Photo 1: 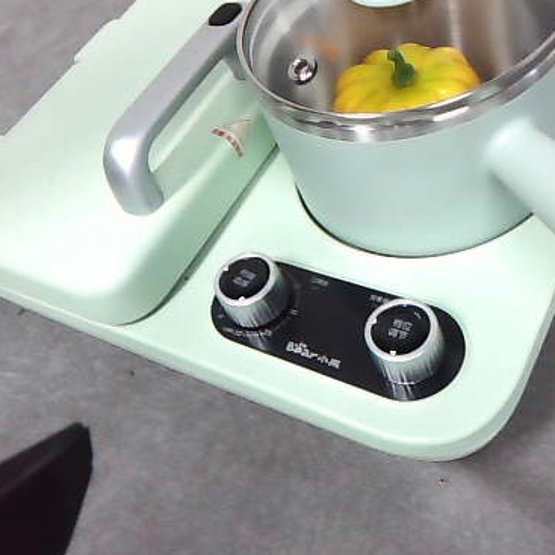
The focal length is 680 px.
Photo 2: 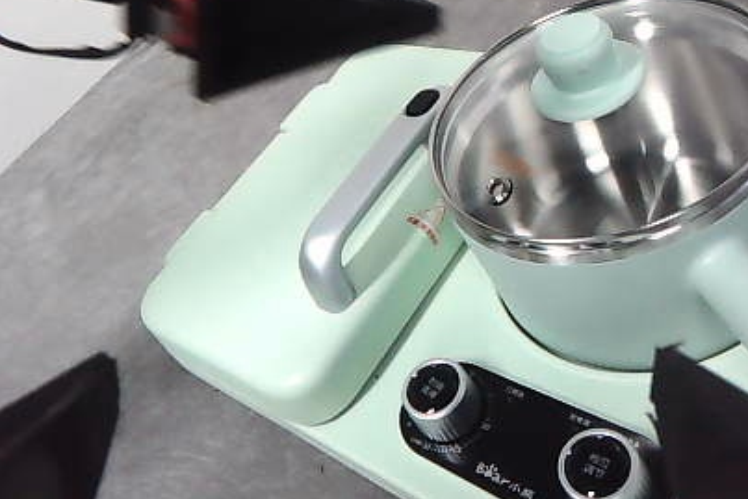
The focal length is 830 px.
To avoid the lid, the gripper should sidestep left.
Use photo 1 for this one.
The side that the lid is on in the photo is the right.
